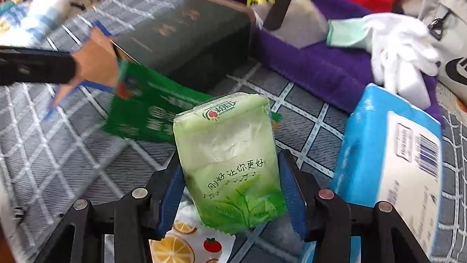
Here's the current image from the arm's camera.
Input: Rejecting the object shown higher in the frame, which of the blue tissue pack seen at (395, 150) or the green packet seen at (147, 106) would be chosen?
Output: The blue tissue pack
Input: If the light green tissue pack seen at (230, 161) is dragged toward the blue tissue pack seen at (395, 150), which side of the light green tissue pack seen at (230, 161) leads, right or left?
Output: Right
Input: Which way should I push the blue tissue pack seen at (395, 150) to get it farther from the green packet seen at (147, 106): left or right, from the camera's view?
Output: Right
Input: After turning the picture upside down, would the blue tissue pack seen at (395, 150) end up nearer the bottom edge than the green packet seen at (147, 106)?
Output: No
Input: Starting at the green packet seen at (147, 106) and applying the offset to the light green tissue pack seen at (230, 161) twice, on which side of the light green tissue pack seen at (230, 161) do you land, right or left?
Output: Right
